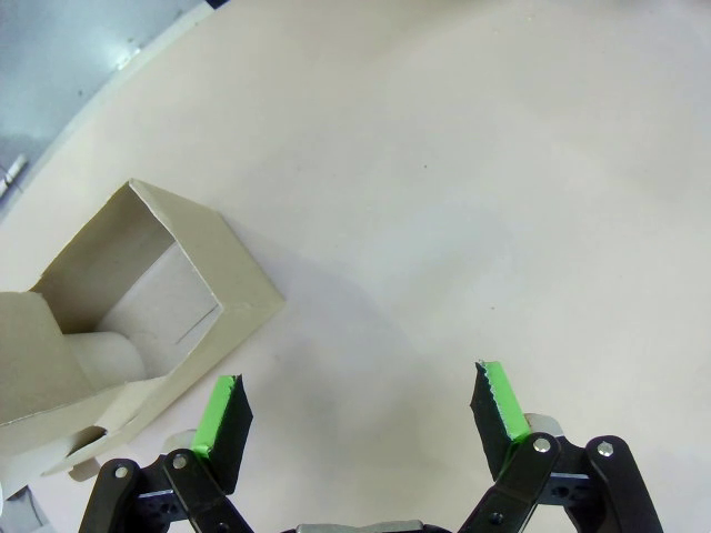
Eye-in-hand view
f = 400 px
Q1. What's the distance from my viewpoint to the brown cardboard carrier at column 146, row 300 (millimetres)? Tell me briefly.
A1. 263 mm or so.

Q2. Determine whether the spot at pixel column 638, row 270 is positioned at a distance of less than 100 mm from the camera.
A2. no

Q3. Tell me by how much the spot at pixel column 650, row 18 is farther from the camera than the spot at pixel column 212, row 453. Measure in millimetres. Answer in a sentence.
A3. It's 127 mm deeper.

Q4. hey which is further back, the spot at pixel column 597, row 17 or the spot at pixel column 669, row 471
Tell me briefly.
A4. Looks like the spot at pixel column 597, row 17.

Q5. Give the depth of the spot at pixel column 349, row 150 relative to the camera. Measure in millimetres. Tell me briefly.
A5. 251 mm from the camera.

